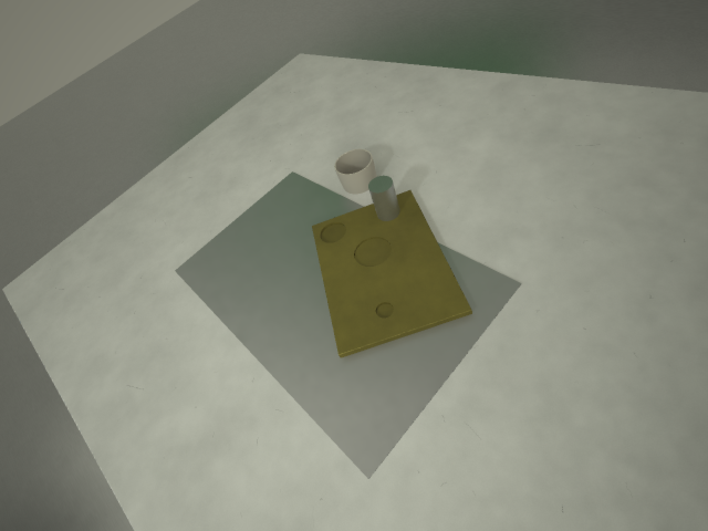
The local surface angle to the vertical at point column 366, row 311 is 90 degrees.
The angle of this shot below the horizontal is 50 degrees.
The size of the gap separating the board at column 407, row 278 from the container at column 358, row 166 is 3.9 cm.
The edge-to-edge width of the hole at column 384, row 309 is 2.0 cm.
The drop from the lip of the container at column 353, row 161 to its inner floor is 3.1 cm.
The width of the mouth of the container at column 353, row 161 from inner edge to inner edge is 5.2 cm.
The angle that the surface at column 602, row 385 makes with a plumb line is 90 degrees.
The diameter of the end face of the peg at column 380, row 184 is 3.0 cm.
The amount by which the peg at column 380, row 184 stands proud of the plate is 5.0 cm.
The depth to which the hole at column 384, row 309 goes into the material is 0.4 cm.
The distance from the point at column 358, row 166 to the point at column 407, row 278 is 22.8 cm.
